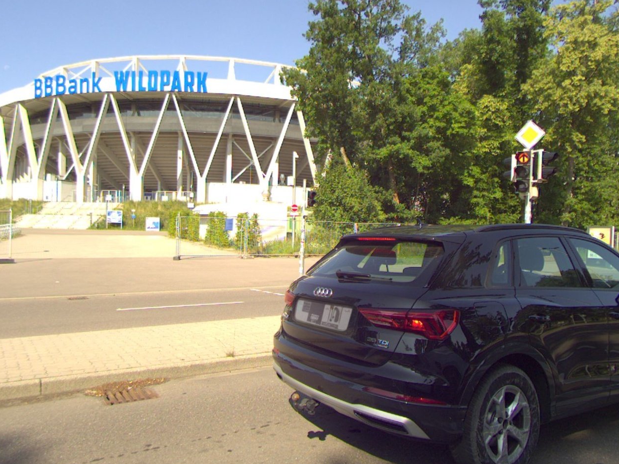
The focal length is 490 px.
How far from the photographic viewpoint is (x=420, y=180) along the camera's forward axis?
125ft

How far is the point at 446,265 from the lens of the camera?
3.07 metres

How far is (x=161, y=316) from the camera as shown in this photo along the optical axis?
27.6 ft

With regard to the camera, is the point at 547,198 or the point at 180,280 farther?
the point at 547,198

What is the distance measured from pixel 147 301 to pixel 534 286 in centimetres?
891

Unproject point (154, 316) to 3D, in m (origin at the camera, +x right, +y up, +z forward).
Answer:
(-2.72, -1.43, 8.35)

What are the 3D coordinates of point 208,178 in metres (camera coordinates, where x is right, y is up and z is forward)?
(-16.20, 8.16, 76.38)

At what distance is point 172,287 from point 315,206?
62.9 ft

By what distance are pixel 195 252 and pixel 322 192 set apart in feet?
33.2

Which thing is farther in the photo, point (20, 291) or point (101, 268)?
point (101, 268)

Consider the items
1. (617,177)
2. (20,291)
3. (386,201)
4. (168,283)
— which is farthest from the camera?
(617,177)

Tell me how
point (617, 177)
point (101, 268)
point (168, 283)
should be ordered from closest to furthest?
point (168, 283) → point (101, 268) → point (617, 177)

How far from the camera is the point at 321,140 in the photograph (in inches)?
1950

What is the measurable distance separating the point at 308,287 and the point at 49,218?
67034mm

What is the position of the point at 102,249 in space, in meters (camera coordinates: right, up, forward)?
(-10.92, -0.88, 24.90)

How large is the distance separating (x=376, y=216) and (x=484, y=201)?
488 inches

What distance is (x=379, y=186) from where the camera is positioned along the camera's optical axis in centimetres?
3449

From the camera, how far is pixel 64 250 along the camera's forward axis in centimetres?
2348

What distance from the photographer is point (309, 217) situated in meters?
32.3

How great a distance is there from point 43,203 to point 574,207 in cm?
6579

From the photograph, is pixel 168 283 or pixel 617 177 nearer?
pixel 168 283

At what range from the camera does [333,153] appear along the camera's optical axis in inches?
1564

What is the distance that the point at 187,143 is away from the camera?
74569mm
